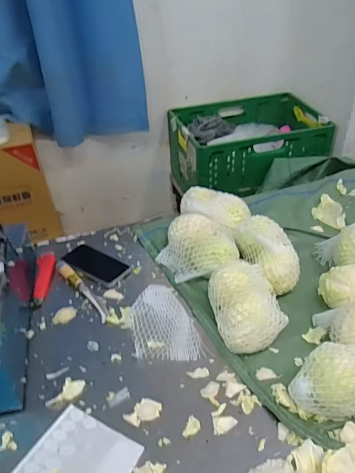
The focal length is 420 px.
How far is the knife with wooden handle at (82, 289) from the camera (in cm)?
91.3
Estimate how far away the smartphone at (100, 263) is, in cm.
96.6
